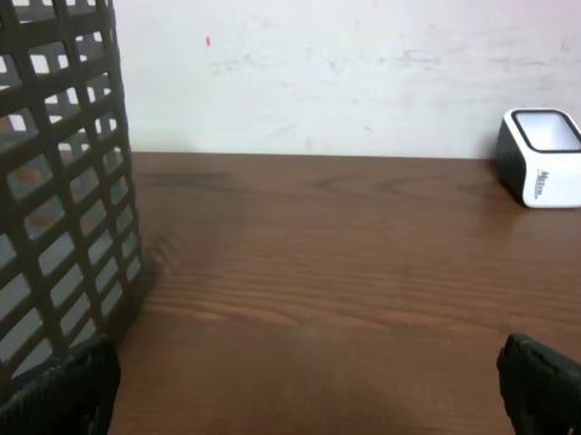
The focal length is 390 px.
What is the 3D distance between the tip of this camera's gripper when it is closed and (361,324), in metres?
0.232

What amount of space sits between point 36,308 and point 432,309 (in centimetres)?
27.7

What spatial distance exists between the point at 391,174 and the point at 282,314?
29.4cm

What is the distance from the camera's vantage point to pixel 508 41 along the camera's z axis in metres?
0.493

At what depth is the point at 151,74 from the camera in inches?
22.76

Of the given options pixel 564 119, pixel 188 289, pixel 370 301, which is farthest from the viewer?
pixel 564 119

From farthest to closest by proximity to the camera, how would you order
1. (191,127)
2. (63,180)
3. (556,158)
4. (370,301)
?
(191,127)
(556,158)
(370,301)
(63,180)

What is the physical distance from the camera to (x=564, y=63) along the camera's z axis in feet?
1.633

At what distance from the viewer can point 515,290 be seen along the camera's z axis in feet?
1.111

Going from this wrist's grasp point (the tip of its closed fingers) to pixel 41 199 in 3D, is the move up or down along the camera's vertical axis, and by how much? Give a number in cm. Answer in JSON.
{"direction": "up", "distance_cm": 4.2}

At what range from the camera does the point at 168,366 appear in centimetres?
28.8

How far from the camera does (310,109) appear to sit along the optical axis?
571 millimetres

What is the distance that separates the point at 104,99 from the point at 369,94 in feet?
1.300

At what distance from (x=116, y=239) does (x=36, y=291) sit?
8.1 cm

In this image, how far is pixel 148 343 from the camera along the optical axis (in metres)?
0.307

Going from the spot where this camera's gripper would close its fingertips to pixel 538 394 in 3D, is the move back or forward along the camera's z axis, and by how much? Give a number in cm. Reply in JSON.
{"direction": "back", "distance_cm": 1.8}

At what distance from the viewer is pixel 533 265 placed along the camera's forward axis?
366 mm

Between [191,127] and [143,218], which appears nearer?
[143,218]

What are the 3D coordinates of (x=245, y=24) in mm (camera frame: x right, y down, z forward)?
(-60, -258, 527)

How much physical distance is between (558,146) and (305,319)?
0.365m

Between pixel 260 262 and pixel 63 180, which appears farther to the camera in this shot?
pixel 260 262

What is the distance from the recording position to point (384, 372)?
0.275m

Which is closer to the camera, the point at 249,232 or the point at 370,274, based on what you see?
the point at 370,274

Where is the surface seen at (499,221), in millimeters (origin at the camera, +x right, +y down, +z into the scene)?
(235, 5, 431)

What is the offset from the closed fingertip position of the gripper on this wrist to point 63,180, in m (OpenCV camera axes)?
(-0.121, -0.053, 0.113)

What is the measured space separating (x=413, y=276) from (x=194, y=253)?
217 millimetres

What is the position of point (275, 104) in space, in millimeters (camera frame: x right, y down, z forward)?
(-21, -165, 575)
